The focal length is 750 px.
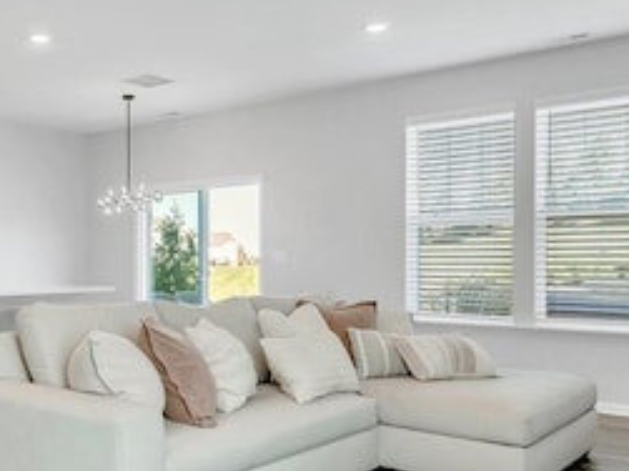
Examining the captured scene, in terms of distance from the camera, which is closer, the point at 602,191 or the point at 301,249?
the point at 602,191

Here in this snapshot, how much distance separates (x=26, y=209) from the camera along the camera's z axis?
8.09m

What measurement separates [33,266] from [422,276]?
14.3 feet

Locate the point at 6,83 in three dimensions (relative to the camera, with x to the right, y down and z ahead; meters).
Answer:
(-2.71, -1.35, 6.26)

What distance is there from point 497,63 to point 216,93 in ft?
7.91

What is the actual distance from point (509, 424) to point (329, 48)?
3127 mm

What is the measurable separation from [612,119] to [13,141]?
578cm

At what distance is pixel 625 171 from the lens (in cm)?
595

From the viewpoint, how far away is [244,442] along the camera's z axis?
3.07 m

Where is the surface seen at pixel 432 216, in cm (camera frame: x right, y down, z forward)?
(93, -15, 666)

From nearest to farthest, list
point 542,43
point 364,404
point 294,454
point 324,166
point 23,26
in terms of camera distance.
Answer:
1. point 294,454
2. point 364,404
3. point 23,26
4. point 542,43
5. point 324,166

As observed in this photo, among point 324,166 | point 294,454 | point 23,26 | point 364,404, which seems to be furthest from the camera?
point 324,166

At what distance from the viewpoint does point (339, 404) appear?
3.81m

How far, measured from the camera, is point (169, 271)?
8.39m

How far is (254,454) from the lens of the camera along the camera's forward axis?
311 centimetres

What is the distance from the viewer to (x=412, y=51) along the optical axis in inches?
234

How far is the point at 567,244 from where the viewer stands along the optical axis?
6.16m

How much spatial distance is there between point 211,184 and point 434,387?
4375 millimetres

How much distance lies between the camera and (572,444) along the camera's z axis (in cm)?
430

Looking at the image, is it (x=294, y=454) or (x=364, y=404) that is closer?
(x=294, y=454)

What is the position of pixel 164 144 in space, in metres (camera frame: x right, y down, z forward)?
(-1.70, -1.02, 8.29)

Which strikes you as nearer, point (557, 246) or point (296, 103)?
point (557, 246)

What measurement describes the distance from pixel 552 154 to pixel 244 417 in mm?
3827
